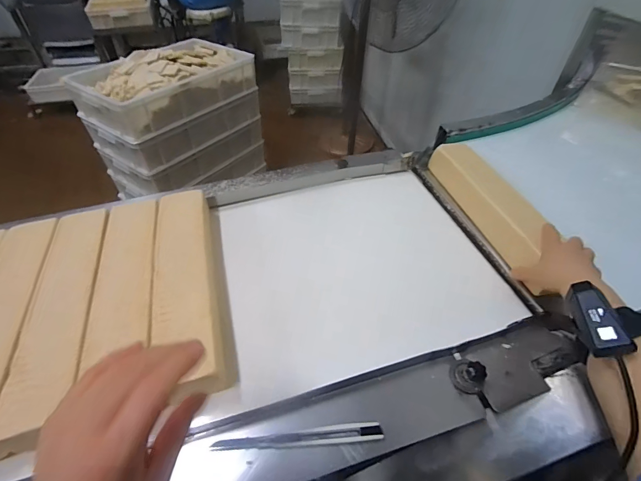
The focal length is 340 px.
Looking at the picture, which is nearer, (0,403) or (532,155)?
(0,403)

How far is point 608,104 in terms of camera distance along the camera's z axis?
0.865m

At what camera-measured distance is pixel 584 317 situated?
0.328m

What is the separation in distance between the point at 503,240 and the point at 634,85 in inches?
25.26

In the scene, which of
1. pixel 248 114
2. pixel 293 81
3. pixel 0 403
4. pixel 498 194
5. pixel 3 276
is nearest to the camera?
pixel 0 403

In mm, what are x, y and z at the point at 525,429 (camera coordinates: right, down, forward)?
(252, 232, 415)

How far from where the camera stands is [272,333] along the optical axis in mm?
627

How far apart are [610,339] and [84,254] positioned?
2.142 feet

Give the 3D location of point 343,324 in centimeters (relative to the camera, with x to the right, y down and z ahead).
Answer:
(4.5, 16.0, 64.6)

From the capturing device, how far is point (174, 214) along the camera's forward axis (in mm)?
565

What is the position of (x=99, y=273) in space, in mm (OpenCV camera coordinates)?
(-318, 47, 485)

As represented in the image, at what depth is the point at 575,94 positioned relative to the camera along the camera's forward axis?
0.898 metres

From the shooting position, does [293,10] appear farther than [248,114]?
Yes

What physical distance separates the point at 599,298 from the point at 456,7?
4.276 ft

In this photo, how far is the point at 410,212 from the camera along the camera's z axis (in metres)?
0.681

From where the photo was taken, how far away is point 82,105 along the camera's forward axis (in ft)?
4.012

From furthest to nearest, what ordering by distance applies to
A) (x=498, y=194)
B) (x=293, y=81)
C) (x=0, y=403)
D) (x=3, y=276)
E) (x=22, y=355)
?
(x=293, y=81)
(x=498, y=194)
(x=3, y=276)
(x=22, y=355)
(x=0, y=403)

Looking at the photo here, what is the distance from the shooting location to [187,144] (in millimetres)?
1322

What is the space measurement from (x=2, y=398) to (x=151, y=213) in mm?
303

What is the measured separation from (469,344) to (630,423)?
179mm

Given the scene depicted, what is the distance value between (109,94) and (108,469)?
1.313 metres

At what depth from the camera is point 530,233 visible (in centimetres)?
52.3

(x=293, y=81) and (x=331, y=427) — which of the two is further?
(x=293, y=81)
